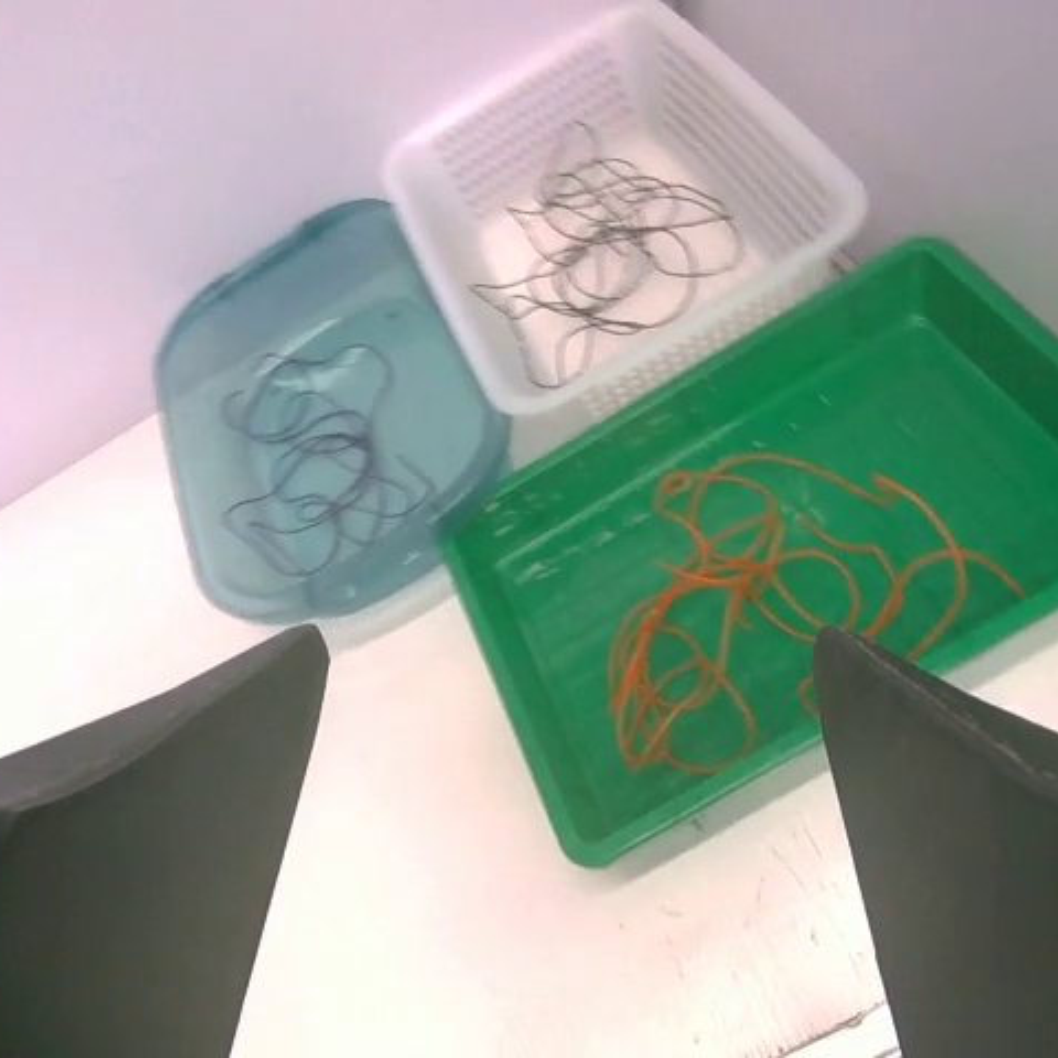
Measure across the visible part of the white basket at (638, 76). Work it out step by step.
Physical span: about 27.1 cm
Edge pixels: (446, 312), (786, 108)
Apparent span = sqrt((786 - 446)^2 + (312 - 108)^2) = 397 px
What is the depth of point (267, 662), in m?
0.121
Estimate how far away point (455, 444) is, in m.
0.677
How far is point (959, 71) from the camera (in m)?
0.443
